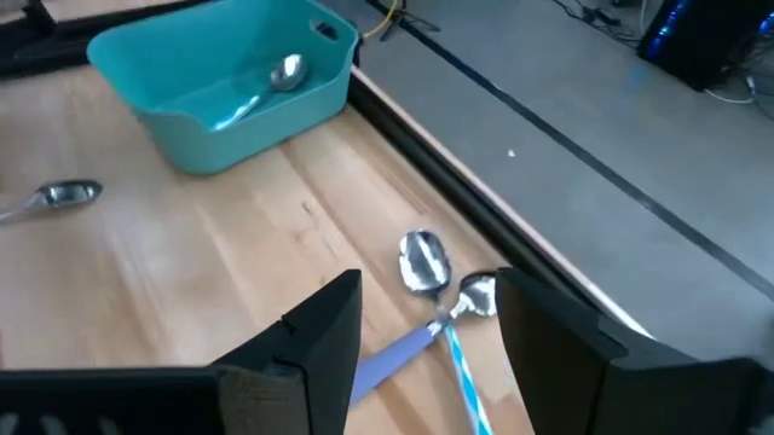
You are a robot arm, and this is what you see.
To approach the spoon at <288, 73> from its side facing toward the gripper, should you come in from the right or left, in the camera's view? Right.
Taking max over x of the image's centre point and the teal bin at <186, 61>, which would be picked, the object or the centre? The centre.
